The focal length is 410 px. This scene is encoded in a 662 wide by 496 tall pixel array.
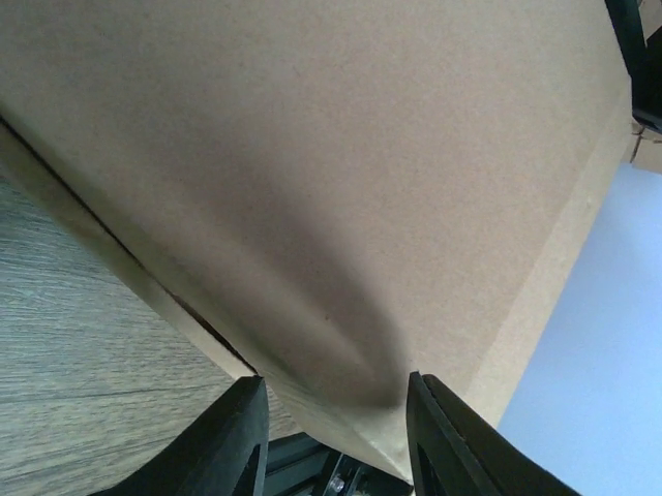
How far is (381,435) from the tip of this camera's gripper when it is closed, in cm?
2.2

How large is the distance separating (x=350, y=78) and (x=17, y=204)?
87 mm

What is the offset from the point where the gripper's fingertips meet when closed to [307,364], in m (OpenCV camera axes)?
(-0.007, -0.008, 0.001)

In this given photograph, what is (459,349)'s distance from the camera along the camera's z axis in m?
0.13

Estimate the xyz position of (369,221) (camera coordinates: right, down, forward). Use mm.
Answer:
(9, -8, 107)

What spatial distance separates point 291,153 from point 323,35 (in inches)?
1.25

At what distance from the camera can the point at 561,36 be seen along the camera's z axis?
15.9 centimetres

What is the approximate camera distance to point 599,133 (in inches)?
7.00

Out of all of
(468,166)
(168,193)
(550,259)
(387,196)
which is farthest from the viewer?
(550,259)

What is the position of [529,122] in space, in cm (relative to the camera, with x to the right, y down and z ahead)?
(7.2, -4.8, 15.0)

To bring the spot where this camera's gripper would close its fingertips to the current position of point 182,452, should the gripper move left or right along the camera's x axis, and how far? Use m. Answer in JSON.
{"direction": "left", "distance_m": 0.023}

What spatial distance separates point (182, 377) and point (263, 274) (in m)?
0.10

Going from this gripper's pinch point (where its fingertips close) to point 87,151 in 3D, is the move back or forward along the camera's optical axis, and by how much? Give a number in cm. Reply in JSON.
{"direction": "back", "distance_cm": 2.1}

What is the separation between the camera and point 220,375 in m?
0.18

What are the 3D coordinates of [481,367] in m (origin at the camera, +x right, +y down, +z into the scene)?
(0.048, 0.038, 0.134)

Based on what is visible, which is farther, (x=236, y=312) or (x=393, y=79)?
(x=393, y=79)

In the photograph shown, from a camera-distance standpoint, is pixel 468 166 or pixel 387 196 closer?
pixel 387 196

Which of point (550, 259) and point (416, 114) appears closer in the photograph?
point (416, 114)

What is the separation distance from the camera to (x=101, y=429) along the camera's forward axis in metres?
0.14

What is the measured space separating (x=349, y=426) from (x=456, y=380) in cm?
4.2

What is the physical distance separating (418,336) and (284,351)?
0.04 metres

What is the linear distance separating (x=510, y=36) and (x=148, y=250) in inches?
5.45

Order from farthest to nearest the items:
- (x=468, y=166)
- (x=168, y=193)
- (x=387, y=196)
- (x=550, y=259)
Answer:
(x=550, y=259) > (x=468, y=166) > (x=387, y=196) > (x=168, y=193)

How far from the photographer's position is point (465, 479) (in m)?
0.06

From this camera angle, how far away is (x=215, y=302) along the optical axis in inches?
3.37

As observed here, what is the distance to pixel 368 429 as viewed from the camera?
0.345 feet

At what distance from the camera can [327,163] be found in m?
0.10
